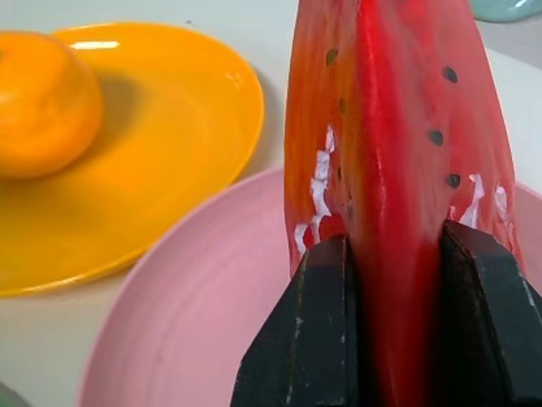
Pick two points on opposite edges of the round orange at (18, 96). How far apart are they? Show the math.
Physical size ≈ 7.2 cm
Edge pixels: (18, 31), (18, 177)
Size in pixels = 177 - 31 = 146 px
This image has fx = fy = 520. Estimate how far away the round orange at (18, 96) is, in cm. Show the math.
Depth = focal length * physical size / size in pixels = 520 * 7.2 / 146 = 25.6 cm
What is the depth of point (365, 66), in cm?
7.8
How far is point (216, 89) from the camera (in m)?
0.305
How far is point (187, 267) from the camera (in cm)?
21.4
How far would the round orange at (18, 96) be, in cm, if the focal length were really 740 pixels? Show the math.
Depth = focal length * physical size / size in pixels = 740 * 7.2 / 146 = 36.5 cm
